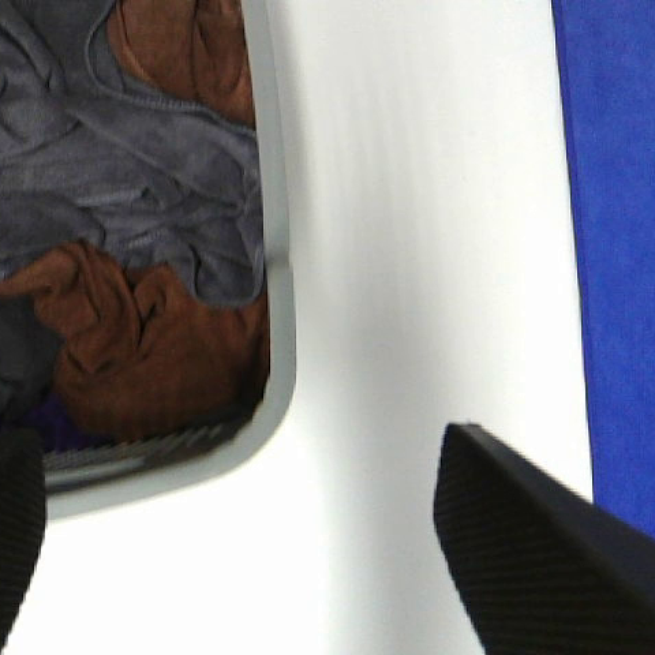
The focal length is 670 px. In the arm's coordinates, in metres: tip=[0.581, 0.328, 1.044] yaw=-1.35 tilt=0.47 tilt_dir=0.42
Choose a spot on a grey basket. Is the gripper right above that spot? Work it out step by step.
Grey basket: at (276, 343)
Where the gripper would land: (265, 420)
Gap right in the image: about 0.004 m
Gap up in the image: about 0.028 m
Image right, in the arm's axes = (cos(yaw), sin(yaw)) = (cos(-1.35), sin(-1.35)) = (0.219, -0.976)
Image up, in the arm's axes = (-sin(yaw), cos(yaw)) = (0.976, 0.219)
Move = gap right * image right + gap up * image up = 0.004 * (0.219, -0.976) + 0.028 * (0.976, 0.219) = (0.028, 0.002) m
Target = tip + move = (0.581, 0.328) + (0.028, 0.002) = (0.609, 0.330) m
Distance to move = sqrt(0.028^2 + 0.002^2) = 0.028 m
Lined up (within 0.02 m)? 0.028 >= 0.02, so no
